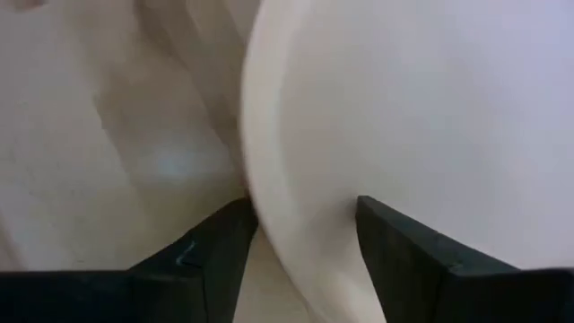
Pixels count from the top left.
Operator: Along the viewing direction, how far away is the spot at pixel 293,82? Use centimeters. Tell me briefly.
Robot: It's roughly 10.7 cm from the lens.
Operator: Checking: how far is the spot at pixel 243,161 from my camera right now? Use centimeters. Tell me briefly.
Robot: Approximately 10.4 cm.
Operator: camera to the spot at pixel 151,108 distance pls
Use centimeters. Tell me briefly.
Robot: Somewhere near 10.3 cm.
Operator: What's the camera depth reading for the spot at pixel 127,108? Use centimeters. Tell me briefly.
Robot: About 10.2 cm from the camera.
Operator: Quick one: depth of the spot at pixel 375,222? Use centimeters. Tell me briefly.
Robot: Somewhere near 8.9 cm.
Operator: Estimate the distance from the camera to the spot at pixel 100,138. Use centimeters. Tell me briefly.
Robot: 10.1 cm.
